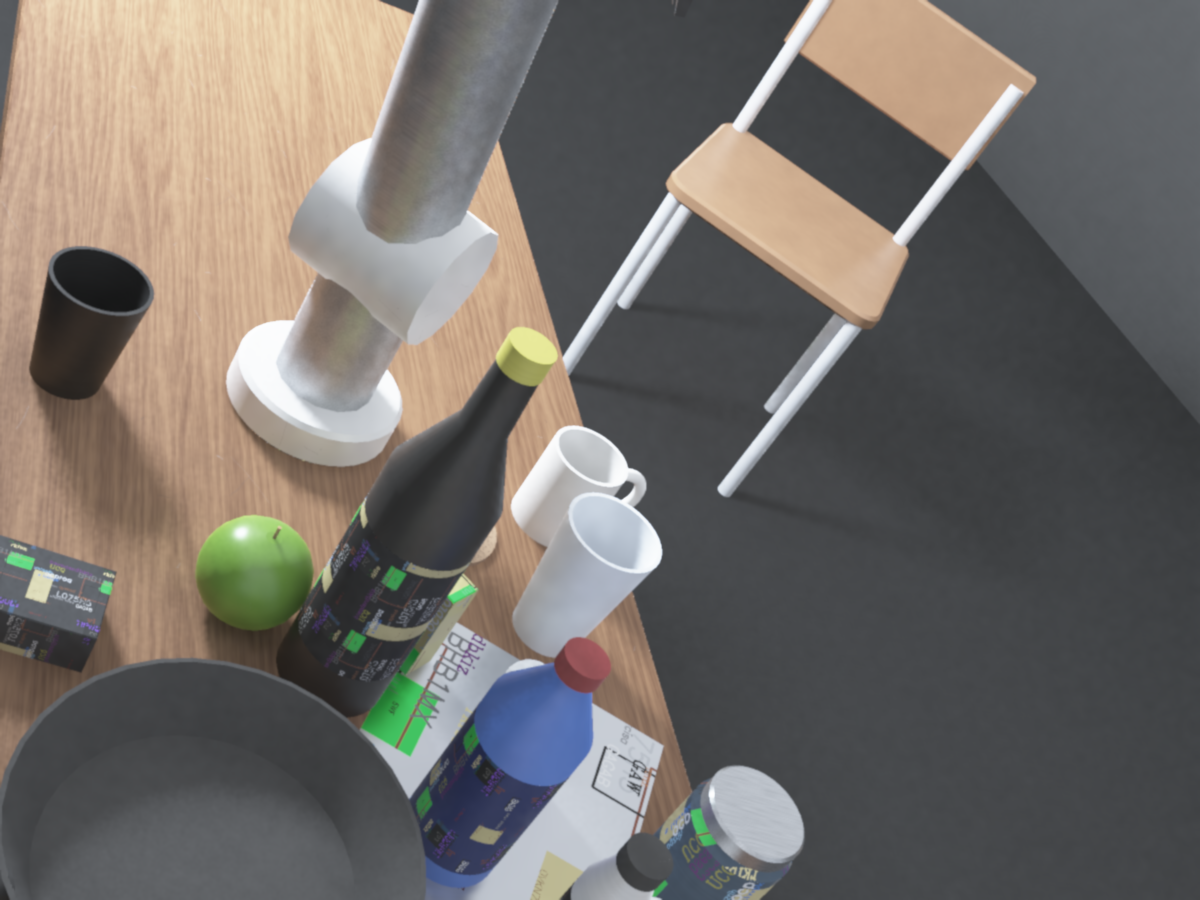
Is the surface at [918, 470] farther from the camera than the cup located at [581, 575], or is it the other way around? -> the surface at [918, 470]
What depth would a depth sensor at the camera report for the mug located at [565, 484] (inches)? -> 45.2 inches
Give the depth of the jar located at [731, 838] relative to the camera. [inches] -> 35.3 inches
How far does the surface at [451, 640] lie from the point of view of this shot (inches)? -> 41.4 inches
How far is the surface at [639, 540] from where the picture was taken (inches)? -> 42.5 inches
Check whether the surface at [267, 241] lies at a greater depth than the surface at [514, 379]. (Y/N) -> Y
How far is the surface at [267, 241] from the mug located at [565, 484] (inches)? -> 14.8 inches
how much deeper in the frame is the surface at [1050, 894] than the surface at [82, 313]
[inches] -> 54.2 inches
